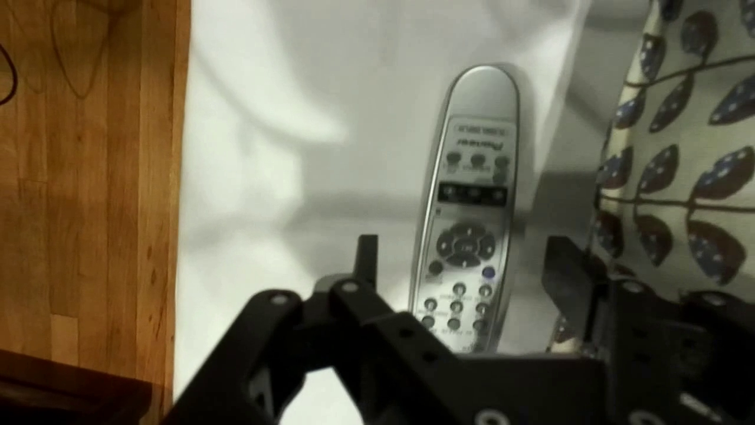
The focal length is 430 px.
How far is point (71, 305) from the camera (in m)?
0.906
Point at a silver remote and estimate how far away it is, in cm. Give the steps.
Pixel: (472, 213)
Edges: (423, 201), (513, 214)
Span in the image = √((513 − 423)² + (214 − 201)²) = 91 px
Real span ≈ 4.7 cm
Distance from the camera = focal length × real span / span in the image = 430 × 4.7 / 91 = 22.2 cm
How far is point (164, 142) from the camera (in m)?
0.816
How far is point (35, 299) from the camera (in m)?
0.915
